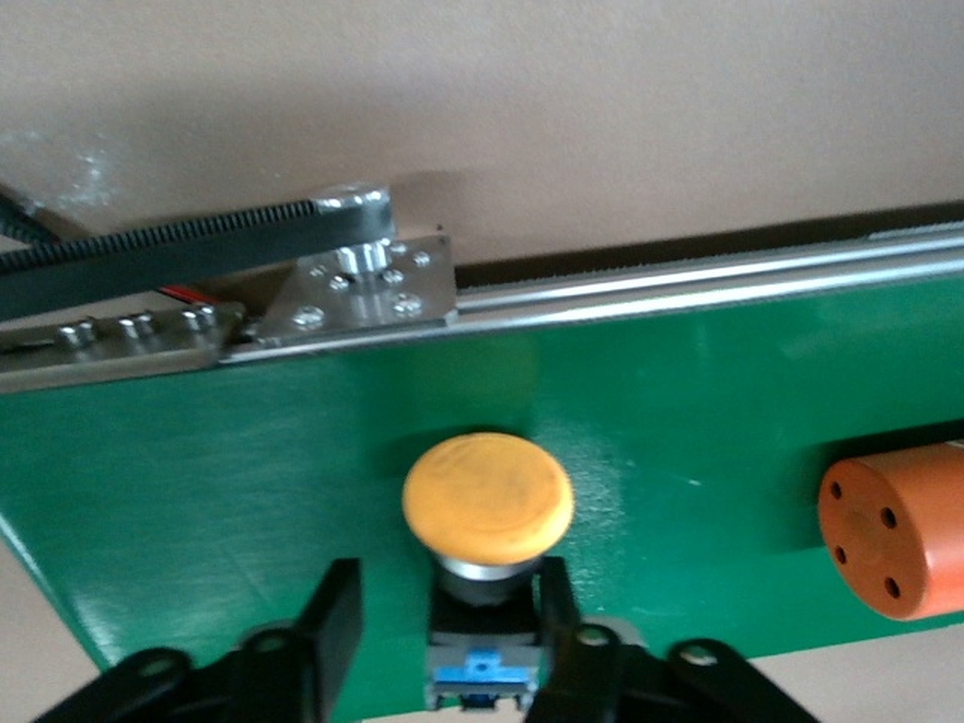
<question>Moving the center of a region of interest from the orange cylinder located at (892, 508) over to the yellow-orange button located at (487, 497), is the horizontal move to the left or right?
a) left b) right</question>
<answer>a)</answer>
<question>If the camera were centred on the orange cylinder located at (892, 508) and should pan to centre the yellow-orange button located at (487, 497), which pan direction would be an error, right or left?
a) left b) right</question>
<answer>b)</answer>
